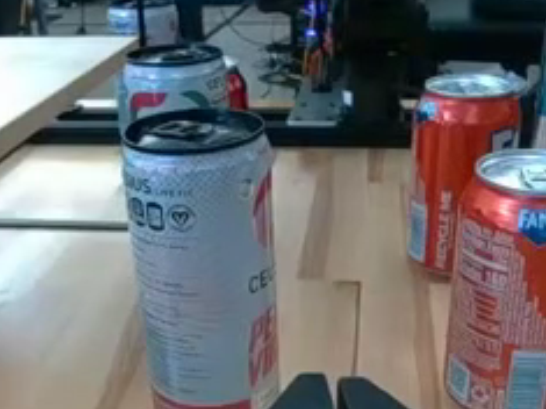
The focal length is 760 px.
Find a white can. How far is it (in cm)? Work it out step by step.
Location: (196, 293)
Edges: (139, 295), (276, 291)
Size in pixels = √((276 − 139)² + (295 − 291)²) = 137 px
Actual size ≈ 5.4 cm
Distance from the camera = focal length × actual size / size in pixels = 760 × 5.4 / 137 = 30.0 cm
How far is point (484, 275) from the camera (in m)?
0.329
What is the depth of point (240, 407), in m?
0.312
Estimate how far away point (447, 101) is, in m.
0.448
